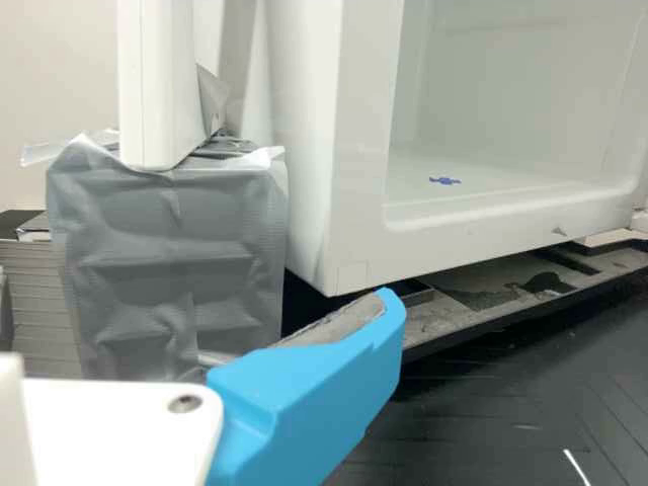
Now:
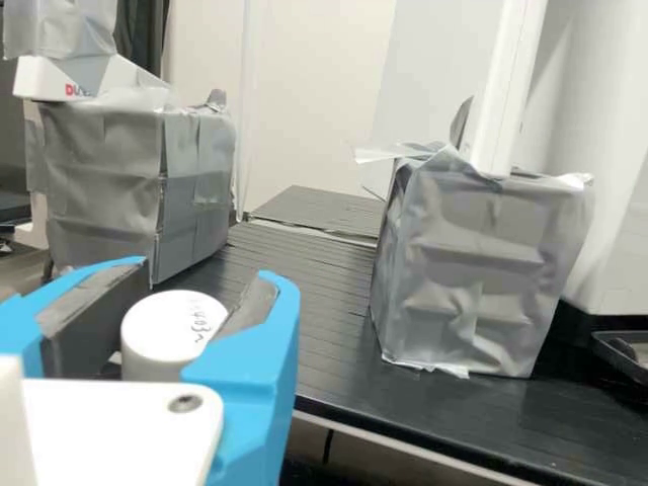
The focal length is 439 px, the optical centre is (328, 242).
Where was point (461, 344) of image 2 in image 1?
[187, 366]
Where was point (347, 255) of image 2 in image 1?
hidden
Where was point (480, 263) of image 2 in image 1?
[179, 272]
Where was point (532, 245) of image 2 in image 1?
[232, 239]
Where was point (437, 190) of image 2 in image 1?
[89, 195]
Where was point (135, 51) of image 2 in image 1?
out of view
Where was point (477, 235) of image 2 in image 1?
[162, 240]
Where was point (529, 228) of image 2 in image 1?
[222, 221]
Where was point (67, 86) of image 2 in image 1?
out of view
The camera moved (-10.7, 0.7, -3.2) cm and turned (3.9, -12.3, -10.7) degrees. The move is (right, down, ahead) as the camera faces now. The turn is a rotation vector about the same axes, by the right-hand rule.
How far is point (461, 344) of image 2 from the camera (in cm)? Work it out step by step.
Same point in image 1: (187, 366)
Lens distortion: small
With the camera's turn undone = (187, 366) rotated by (-3.9, 12.3, 10.7) degrees = (261, 373)
Disparity in x = 261 - 461 = -200 px
Pixels from centre = 261 - 328 = -67 px
Depth = (focal length × move right - pixels from centre × move ahead) / disparity = (439 × (-10.7) - (-67) × (-3.2)) / (-200) = (-4697.3 - 214.4) / (-200) = -4911.7 / (-200) = 24.6 cm
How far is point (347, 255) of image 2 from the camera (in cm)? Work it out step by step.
Same point in image 1: hidden, so can't triangulate
Depth by eye ≈ 41.9 cm
